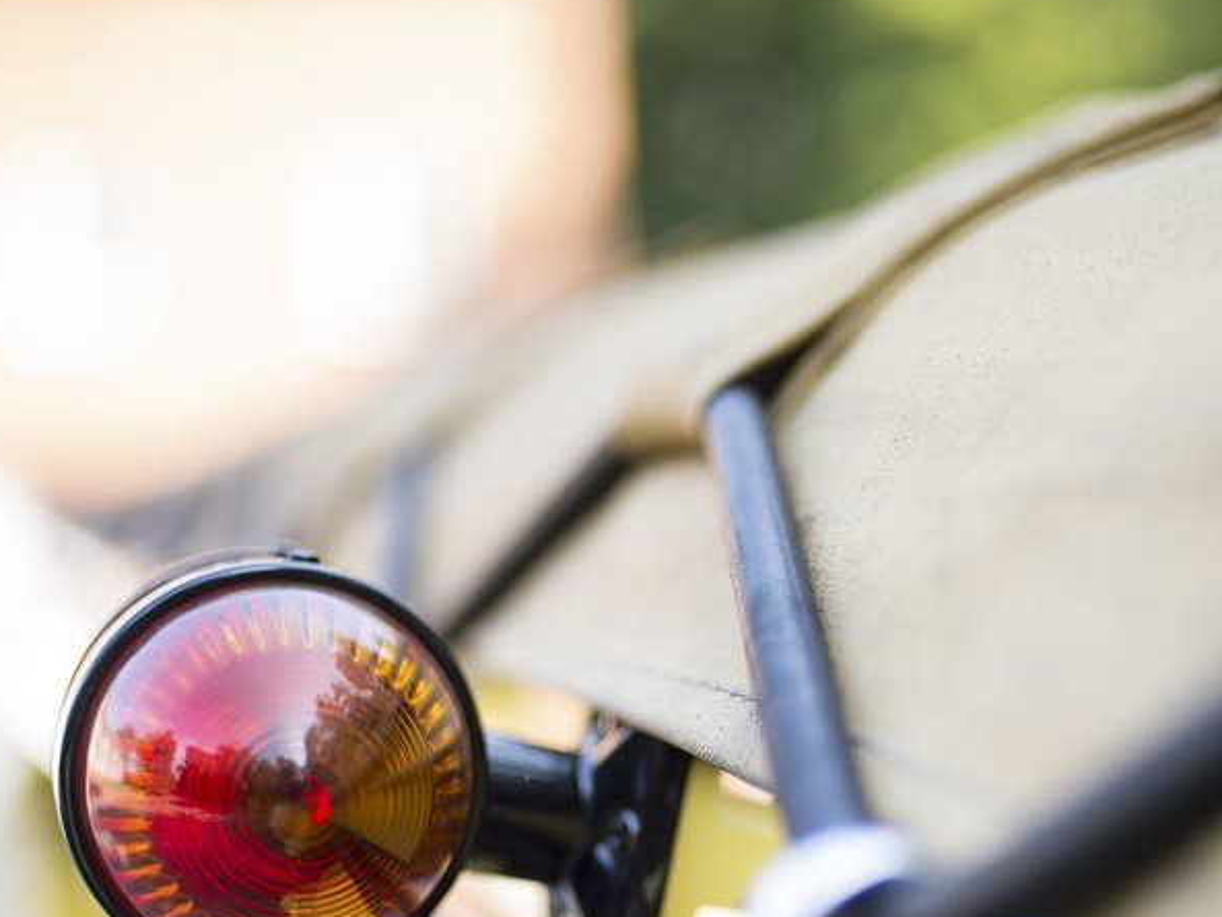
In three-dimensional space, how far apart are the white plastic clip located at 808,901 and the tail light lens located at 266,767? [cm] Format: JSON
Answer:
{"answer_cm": 12.4}
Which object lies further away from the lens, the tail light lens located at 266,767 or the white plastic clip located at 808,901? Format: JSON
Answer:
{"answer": "tail light lens"}
